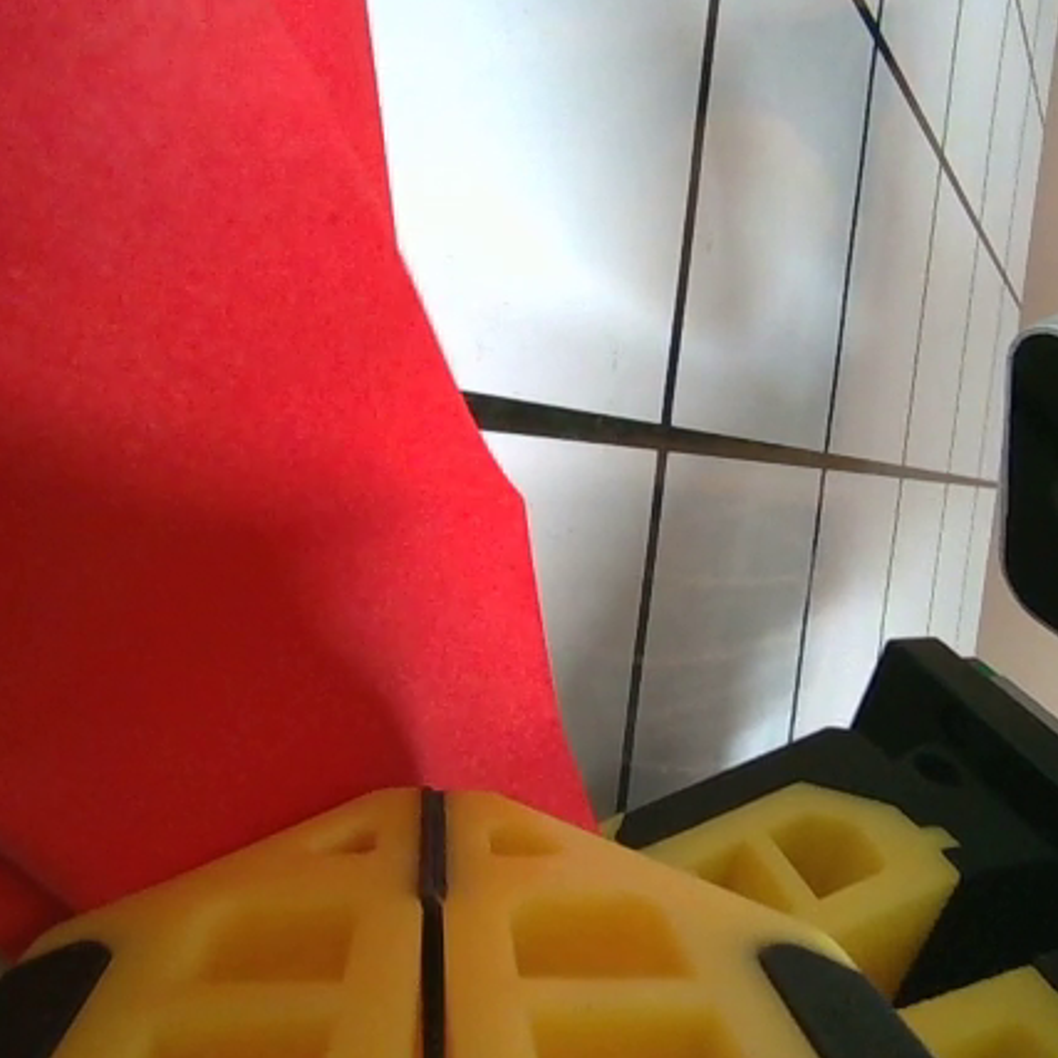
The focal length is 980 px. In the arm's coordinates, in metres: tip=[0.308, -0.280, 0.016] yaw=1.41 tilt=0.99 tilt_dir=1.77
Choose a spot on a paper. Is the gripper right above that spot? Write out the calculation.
Paper: pixel (50, 375)
Where the gripper would land: (359, 808)
Error right in the image ≈ -0.034 m
Error up in the image ≈ 0.045 m
Image right, in the arm's axes = (cos(yaw), sin(yaw)) = (cos(1.41), sin(1.41)) = (0.160, 0.987)
Image up, in the arm's axes = (-sin(yaw), cos(yaw)) = (-0.987, 0.160)
Move = error right × image right + error up × image up = -0.034 × (0.160, 0.987) + 0.045 × (-0.987, 0.160) = (-0.050, -0.026) m
New position = tip + move = (0.308, -0.280) + (-0.050, -0.026) = (0.258, -0.306) m
Distance to move = √((-0.050)² + (-0.026)²) = 0.056 m
Lined up (within 0.02 m)? 0.056 ≥ 0.02, so no
